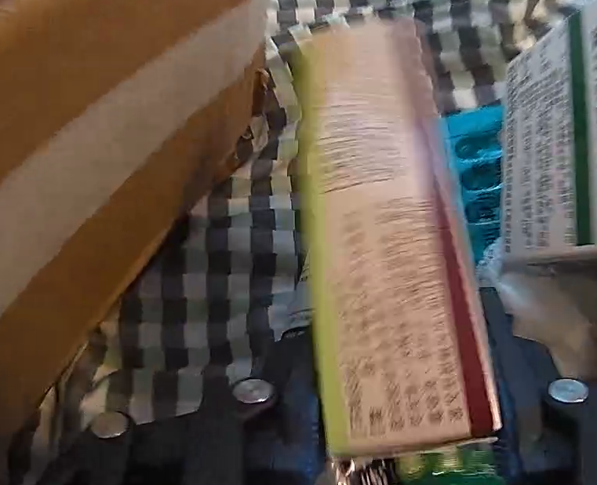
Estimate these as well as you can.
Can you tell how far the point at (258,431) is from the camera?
79 millimetres.
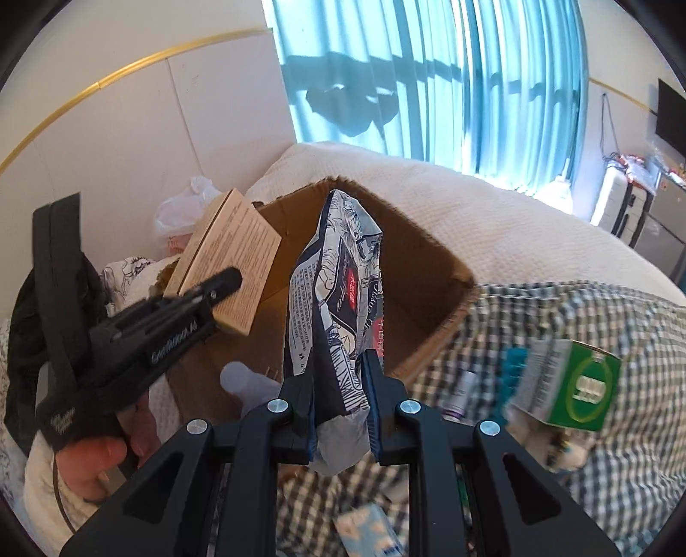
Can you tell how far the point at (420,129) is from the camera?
1153 millimetres.
